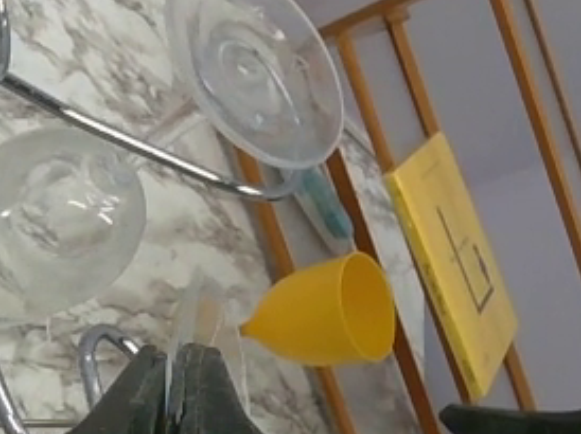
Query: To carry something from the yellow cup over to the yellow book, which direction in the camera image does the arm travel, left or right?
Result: Right.
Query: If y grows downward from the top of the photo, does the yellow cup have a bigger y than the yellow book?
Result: Yes.
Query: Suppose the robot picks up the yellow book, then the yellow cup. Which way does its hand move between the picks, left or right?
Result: Left.
